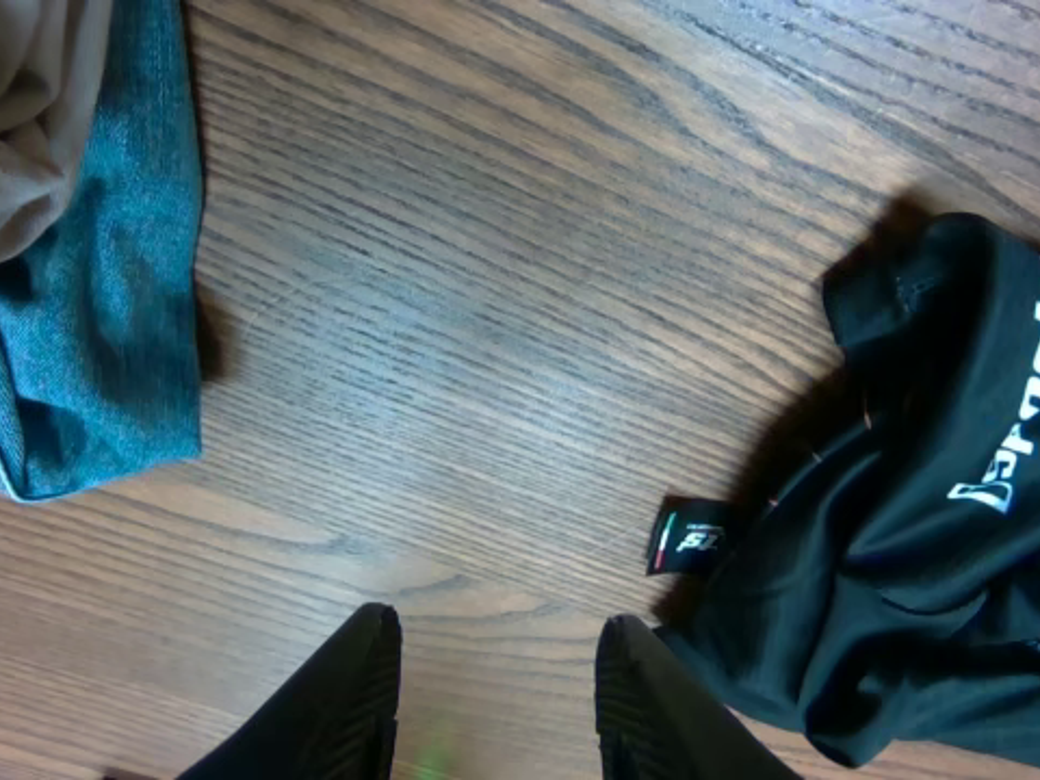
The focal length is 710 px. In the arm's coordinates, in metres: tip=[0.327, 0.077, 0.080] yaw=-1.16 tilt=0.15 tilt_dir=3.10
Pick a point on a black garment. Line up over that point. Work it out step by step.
Black garment: at (950, 596)
Spot straight below the gripper: (525, 327)
Gap right in the picture ≈ 0.102 m
Gap up in the picture ≈ -0.049 m
Picture right, in the arm's axes = (cos(yaw), sin(yaw)) = (cos(-1.16), sin(-1.16)) = (0.399, -0.917)
Picture up, in the arm's axes = (-sin(yaw), cos(yaw)) = (0.917, 0.399)
Move = gap right × picture right + gap up × picture up = 0.102 × (0.399, -0.917) + (-0.049) × (0.917, 0.399) = (-0.004, -0.113) m
Goal = tip + move = (0.327, 0.077) + (-0.004, -0.113) = (0.323, -0.036) m
Distance to move = √((-0.004)² + (-0.113)²) = 0.113 m
Lined up before the move (within 0.02 m)? 0.113 ≥ 0.02, so no
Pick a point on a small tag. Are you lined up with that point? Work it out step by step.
Small tag: at (690, 542)
Spot straight below the gripper: (525, 327)
Gap right in the picture ≈ 0.050 m
Gap up in the picture ≈ -0.069 m
Picture right, in the arm's axes = (cos(yaw), sin(yaw)) = (cos(-1.16), sin(-1.16)) = (0.399, -0.917)
Picture up, in the arm's axes = (-sin(yaw), cos(yaw)) = (0.917, 0.399)
Move = gap right × picture right + gap up × picture up = 0.050 × (0.399, -0.917) + (-0.069) × (0.917, 0.399) = (-0.043, -0.073) m
Goal = tip + move = (0.327, 0.077) + (-0.043, -0.073) = (0.284, 0.004) m
Distance to move = √((-0.043)² + (-0.073)²) = 0.085 m
Lined up (within 0.02 m)? 0.085 ≥ 0.02, so no
